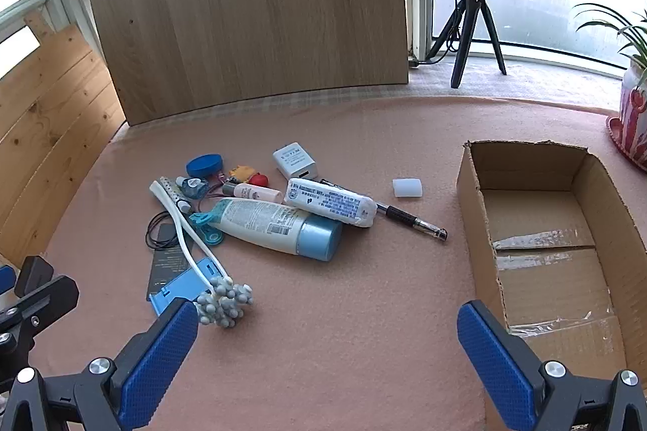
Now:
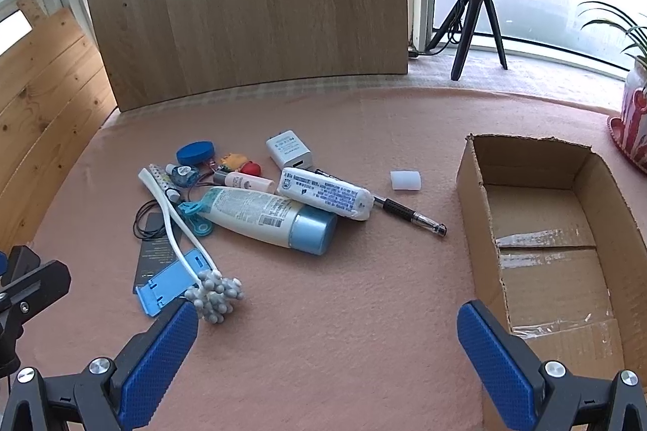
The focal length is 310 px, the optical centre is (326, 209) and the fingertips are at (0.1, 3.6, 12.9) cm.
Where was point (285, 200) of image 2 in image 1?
[292, 209]
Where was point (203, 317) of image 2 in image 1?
[215, 321]
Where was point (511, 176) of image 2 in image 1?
[510, 180]
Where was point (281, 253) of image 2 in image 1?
[289, 260]
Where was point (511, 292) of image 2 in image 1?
[510, 293]
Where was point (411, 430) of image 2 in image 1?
[414, 427]
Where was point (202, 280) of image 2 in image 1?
[214, 286]
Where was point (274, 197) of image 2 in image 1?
[281, 207]
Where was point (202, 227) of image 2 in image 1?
[213, 237]
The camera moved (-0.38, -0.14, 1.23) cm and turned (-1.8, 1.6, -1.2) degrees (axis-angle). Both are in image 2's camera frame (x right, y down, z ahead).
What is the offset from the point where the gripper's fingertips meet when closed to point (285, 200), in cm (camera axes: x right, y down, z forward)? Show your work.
Same point in image 1: (292, 209)
Lens distortion: small
Without the rotation = (292, 209) rotated by (1.8, -1.6, 1.2) degrees = (283, 198)
Shift in x = 283 - 285 = -2 px, too small to triangulate
Depth by eye ≈ 27.3 cm
Right of the camera = (x - centre x) · depth / focal length = (285 - 326) · 27.3 / 310 = -3.6 cm
Down from the camera = (y - centre y) · depth / focal length = (200 - 209) · 27.3 / 310 = -0.8 cm
From the fingertips = (right, down, depth) - fingertips = (-3.6, -0.8, 27.3) - (0.1, 3.6, 12.9) = (-3.7, -4.4, 14.4) cm
Would closing now pinch that exact spot? no
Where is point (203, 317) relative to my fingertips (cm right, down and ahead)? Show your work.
Same point in image 1: (215, 321)
Lens distortion: too large to triangulate
Depth by eye ≈ 23.0 cm
Right of the camera ≈ -10.1 cm
Down from the camera ≈ 8.9 cm
From the fingertips = (right, down, depth) - fingertips = (-10.1, 8.9, 23.0) - (0.1, 3.6, 12.9) = (-10.2, 5.3, 10.1) cm
Would closing now pinch that exact spot? no
